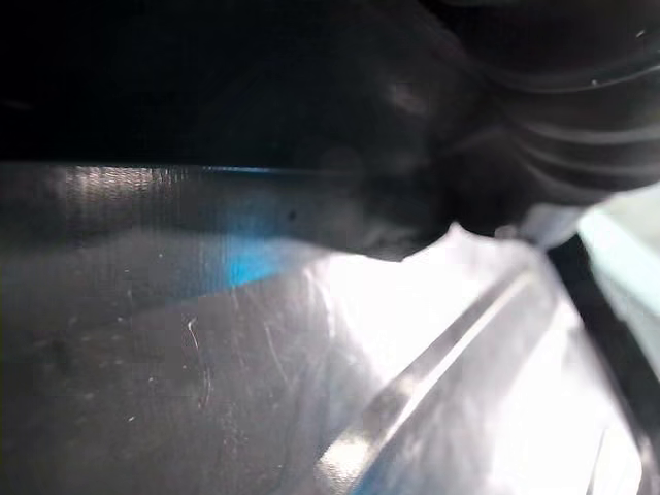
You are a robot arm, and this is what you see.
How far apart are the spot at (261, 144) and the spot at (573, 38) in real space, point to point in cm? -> As the crow flies, the spot at (261, 144) to the spot at (573, 38) is 5.5 cm.
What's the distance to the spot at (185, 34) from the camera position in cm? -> The camera sees the spot at (185, 34) at a depth of 4.6 cm.
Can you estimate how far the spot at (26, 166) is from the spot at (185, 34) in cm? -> The direct distance between the spot at (185, 34) and the spot at (26, 166) works out to 3.0 cm.
